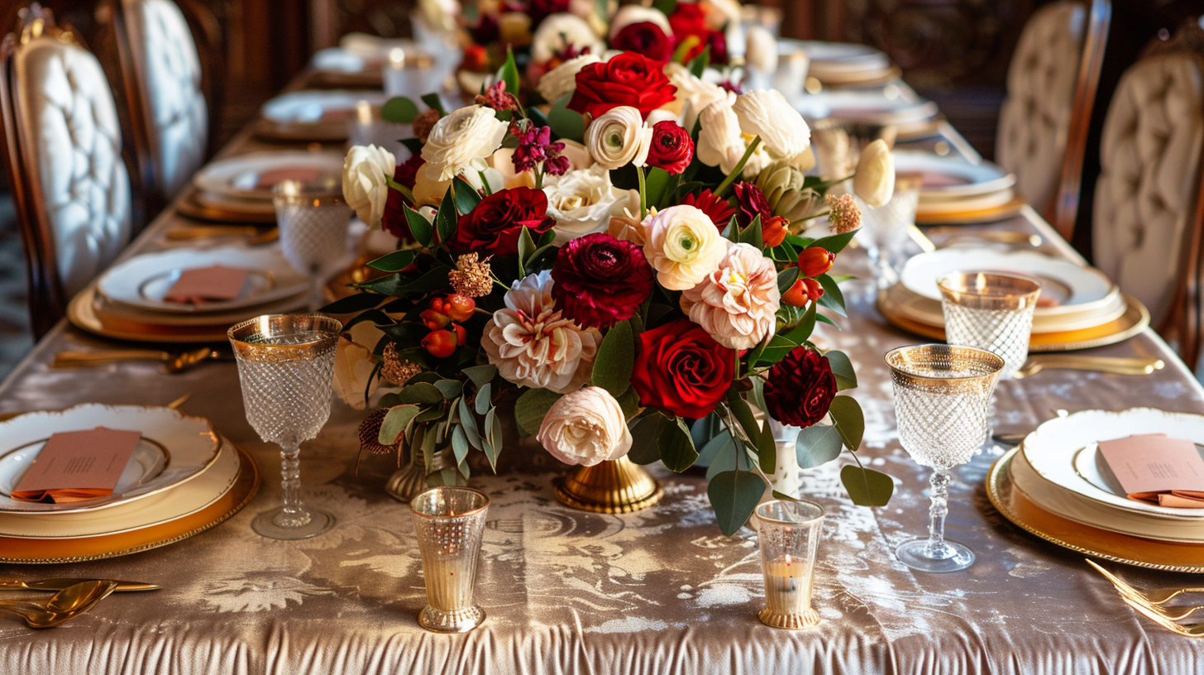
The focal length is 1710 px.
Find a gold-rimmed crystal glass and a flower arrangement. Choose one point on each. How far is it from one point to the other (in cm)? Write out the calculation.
Gold-rimmed crystal glass: at (942, 432), depth ≈ 140.2 cm
Flower arrangement: at (606, 279), depth ≈ 136.4 cm
Difference across the image ≈ 30.3 cm
Depth difference = 140.2 - 136.4 = 3.8 cm
Straight-line distance = √(difference across the image² + depth difference²) = √(30.3² + 3.8²) = 30.5 cm
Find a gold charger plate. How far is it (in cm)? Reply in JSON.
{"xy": [1044, 339], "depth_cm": 186.4}
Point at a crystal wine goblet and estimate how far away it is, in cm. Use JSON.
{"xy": [287, 401], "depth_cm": 144.6}
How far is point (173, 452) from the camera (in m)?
1.559
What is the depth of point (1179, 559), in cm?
140.1
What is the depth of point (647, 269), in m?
1.381
